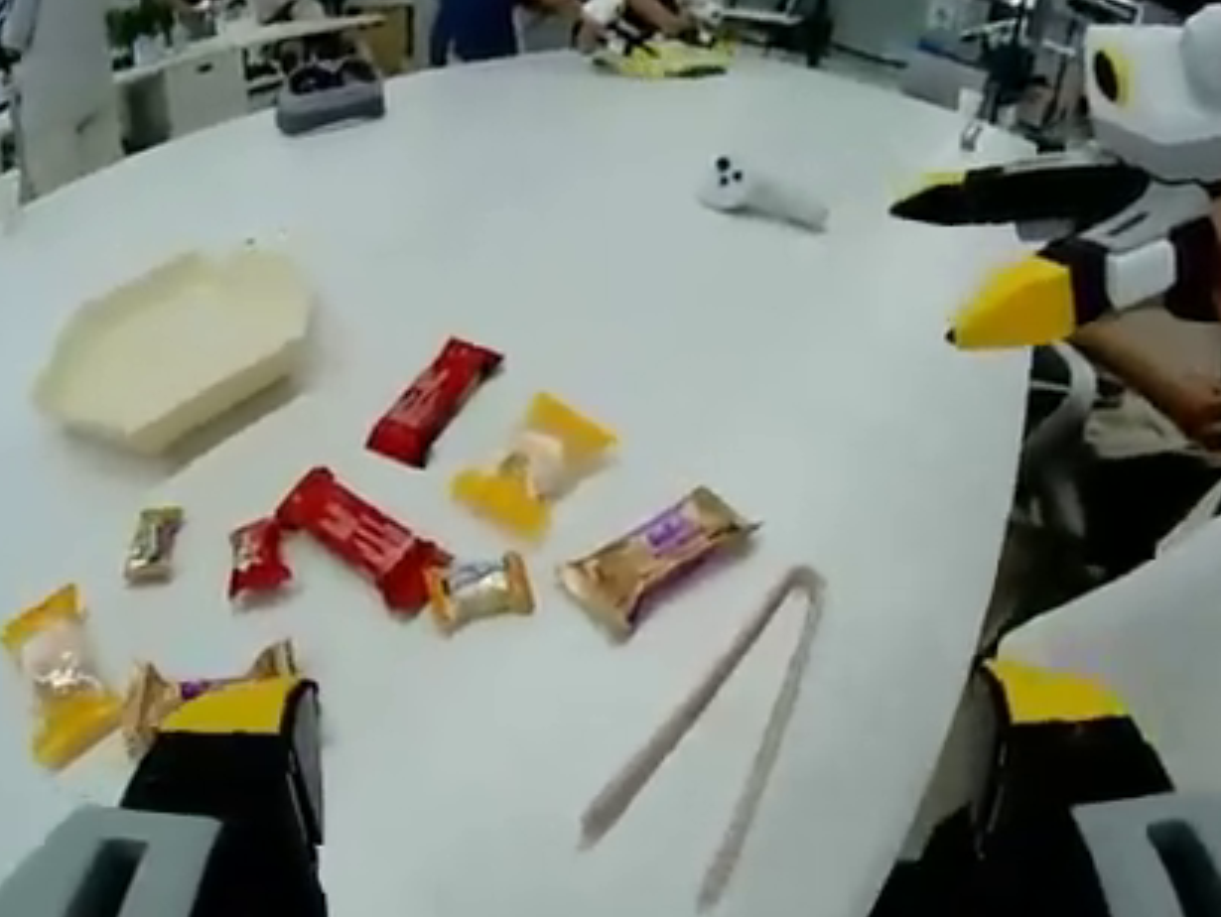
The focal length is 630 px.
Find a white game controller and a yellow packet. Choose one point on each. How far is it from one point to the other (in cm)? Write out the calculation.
White game controller: pixel (731, 189), depth ≈ 58.7 cm
Yellow packet: pixel (561, 445), depth ≈ 29.6 cm
Gap across the image ≈ 25.5 cm
Depth gap = 58.7 - 29.6 = 29.1 cm
Total distance = sqrt(gap across the image^2 + depth gap^2) = sqrt(25.5^2 + 29.1^2) = 38.7 cm
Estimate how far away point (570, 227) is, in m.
0.54
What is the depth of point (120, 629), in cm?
19.3
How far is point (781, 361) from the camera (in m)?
0.40
